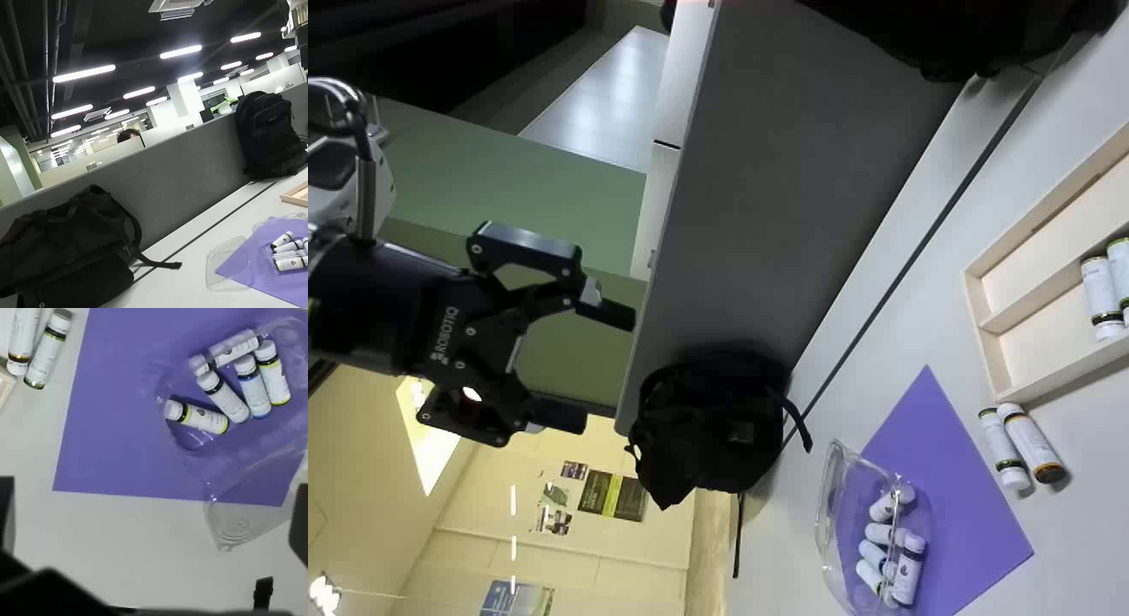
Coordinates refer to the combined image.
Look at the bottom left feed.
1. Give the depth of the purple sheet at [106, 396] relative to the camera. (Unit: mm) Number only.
588
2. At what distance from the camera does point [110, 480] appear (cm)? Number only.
64.8
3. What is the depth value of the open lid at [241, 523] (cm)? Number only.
75.8
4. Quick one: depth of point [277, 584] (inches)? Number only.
33.7
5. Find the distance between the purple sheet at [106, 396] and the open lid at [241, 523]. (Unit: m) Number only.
0.289
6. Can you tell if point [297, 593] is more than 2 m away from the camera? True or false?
False.
